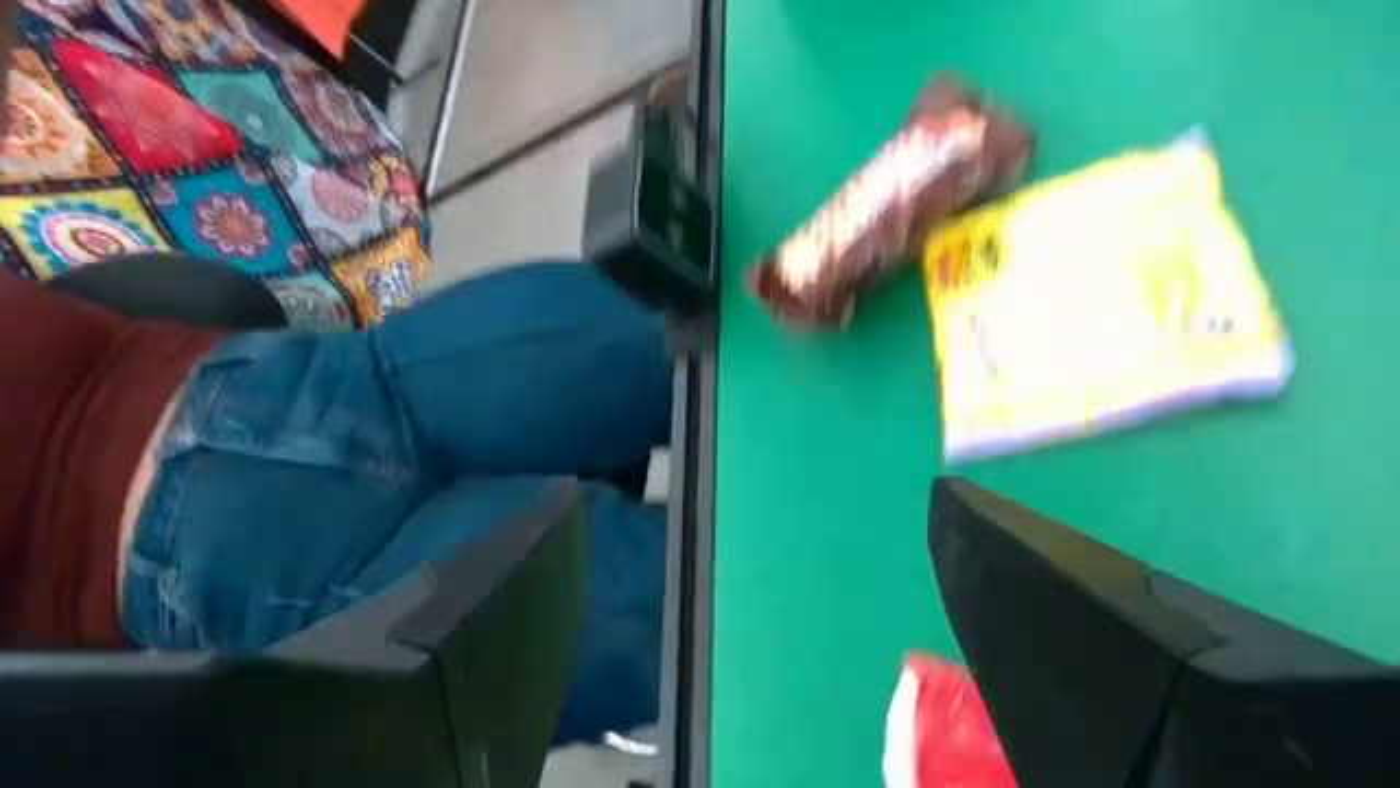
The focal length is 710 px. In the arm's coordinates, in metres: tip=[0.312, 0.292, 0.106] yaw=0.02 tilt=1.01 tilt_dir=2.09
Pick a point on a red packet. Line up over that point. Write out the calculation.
Red packet: pixel (950, 723)
Going straight down, the gripper lands at: (976, 610)
Error right in the picture ≈ -0.011 m
Error up in the picture ≈ -0.026 m
Picture right, in the arm's axes = (cos(yaw), sin(yaw)) = (cos(0.02), sin(0.02)) = (1.000, 0.020)
Picture up, in the arm's axes = (-sin(yaw), cos(yaw)) = (-0.020, 1.000)
Move = error right × picture right + error up × picture up = -0.011 × (1.000, 0.020) + (-0.026) × (-0.020, 1.000) = (-0.010, -0.026) m
Target = tip + move = (0.312, 0.292) + (-0.010, -0.026) = (0.302, 0.266) m
Length of the move = √((-0.010)² + (-0.026)²) = 0.028 m
Lined up to begin with (within 0.02 m)? 0.028 ≥ 0.02, so no
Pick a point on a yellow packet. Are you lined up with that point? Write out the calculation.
Yellow packet: pixel (1094, 296)
Going straight down, the gripper lands at: (976, 610)
Error right in the picture ≈ 0.046 m
Error up in the picture ≈ 0.077 m
Picture right, in the arm's axes = (cos(yaw), sin(yaw)) = (cos(0.02), sin(0.02)) = (1.000, 0.020)
Picture up, in the arm's axes = (-sin(yaw), cos(yaw)) = (-0.020, 1.000)
Move = error right × picture right + error up × picture up = 0.046 × (1.000, 0.020) + 0.077 × (-0.020, 1.000) = (0.044, 0.078) m
Target = tip + move = (0.312, 0.292) + (0.044, 0.078) = (0.356, 0.370) m
Length of the move = √(0.044² + 0.078²) = 0.090 m
Lined up (within 0.02 m)? 0.090 ≥ 0.02, so no
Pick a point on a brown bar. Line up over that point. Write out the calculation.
Brown bar: pixel (889, 198)
Going straight down, the gripper lands at: (976, 610)
Error right in the picture ≈ 0.003 m
Error up in the picture ≈ 0.116 m
Picture right, in the arm's axes = (cos(yaw), sin(yaw)) = (cos(0.02), sin(0.02)) = (1.000, 0.020)
Picture up, in the arm's axes = (-sin(yaw), cos(yaw)) = (-0.020, 1.000)
Move = error right × picture right + error up × picture up = 0.003 × (1.000, 0.020) + 0.116 × (-0.020, 1.000) = (0.001, 0.116) m
Target = tip + move = (0.312, 0.292) + (0.001, 0.116) = (0.313, 0.408) m
Length of the move = √(0.001² + 0.116²) = 0.116 m
Lined up to begin with (within 0.02 m)? 0.116 ≥ 0.02, so no
